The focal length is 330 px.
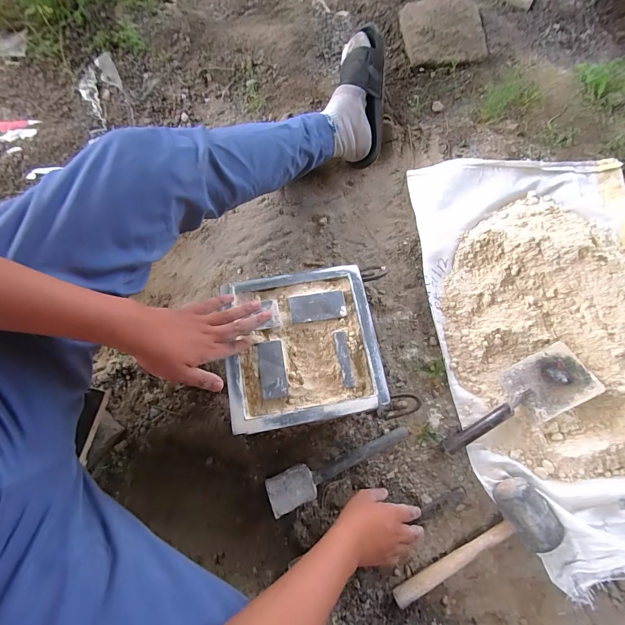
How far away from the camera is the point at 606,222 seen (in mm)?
737

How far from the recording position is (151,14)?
2.812 feet

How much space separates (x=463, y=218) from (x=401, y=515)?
589 mm

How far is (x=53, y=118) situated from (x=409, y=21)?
920 mm

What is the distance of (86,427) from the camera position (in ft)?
1.556

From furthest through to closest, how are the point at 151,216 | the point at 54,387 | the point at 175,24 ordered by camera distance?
the point at 175,24 → the point at 151,216 → the point at 54,387

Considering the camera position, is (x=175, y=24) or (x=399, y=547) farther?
(x=175, y=24)

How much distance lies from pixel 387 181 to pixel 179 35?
0.652 m

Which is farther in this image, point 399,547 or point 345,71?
point 345,71

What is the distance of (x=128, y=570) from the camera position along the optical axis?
1.184 ft

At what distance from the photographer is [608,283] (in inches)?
25.25

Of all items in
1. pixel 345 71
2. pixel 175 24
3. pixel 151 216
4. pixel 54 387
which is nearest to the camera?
pixel 54 387

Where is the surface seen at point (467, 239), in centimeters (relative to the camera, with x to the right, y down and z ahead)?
(32.8, -15.6, 69.6)

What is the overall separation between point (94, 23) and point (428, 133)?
86.6cm

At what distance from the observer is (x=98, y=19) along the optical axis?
0.817m

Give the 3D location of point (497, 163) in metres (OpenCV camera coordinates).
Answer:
(0.417, -0.337, 0.735)

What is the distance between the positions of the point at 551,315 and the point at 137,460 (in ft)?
2.761

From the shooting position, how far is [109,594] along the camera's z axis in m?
0.339

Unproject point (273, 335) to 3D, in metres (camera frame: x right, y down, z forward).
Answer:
(-0.064, 0.037, 0.543)

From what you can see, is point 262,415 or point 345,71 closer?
point 262,415

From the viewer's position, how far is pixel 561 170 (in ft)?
2.512

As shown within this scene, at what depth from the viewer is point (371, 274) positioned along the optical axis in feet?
2.047

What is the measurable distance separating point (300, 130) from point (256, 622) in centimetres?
73.6
